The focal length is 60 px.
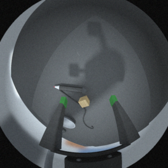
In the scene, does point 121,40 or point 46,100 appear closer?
point 121,40

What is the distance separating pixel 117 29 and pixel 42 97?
1466mm

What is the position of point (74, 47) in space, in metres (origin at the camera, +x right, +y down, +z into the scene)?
(-0.030, -0.111, 0.154)

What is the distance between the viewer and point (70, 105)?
229 mm

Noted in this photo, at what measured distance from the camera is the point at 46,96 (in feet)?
0.799

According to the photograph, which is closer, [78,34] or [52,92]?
[78,34]

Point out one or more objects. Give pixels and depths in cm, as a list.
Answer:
- cube [84,101]: 18.0 cm
- marker [71,88]: 18.2 cm
- bowl [68,123]: 28.1 cm

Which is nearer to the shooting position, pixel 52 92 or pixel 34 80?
pixel 52 92

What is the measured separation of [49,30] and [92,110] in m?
1.795

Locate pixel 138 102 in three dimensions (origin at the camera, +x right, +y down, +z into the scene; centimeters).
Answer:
(24.7, 8.2, 17.3)

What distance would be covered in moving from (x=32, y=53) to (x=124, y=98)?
2168 mm

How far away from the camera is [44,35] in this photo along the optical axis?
2.851 ft

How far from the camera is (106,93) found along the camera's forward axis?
0.612 ft

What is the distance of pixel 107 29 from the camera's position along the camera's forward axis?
0.115 metres

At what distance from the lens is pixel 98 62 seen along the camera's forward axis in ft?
0.522

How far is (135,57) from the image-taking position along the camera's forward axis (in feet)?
0.412

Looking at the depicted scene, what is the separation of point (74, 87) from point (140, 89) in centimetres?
25.6

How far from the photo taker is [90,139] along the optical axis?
0.355 m
